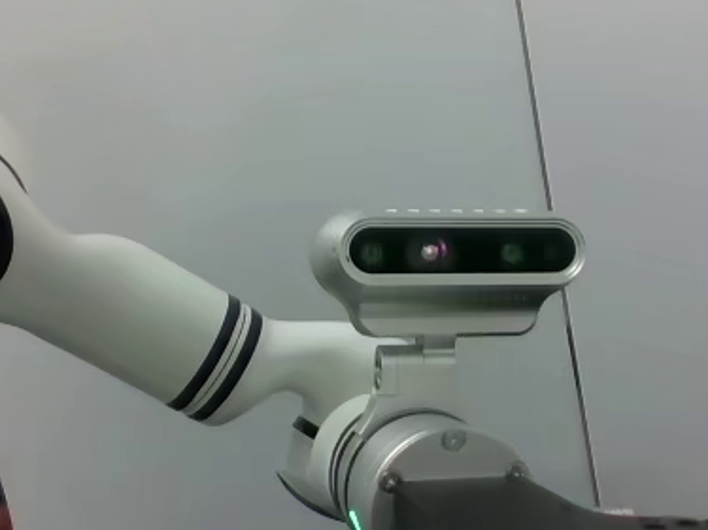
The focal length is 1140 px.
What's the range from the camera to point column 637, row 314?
roughly 738 mm
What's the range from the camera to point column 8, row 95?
roughly 741 mm
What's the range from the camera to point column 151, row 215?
roughly 742 mm
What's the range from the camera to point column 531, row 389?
roughly 744 mm
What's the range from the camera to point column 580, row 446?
roughly 748 mm
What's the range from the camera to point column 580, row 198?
roughly 731 mm
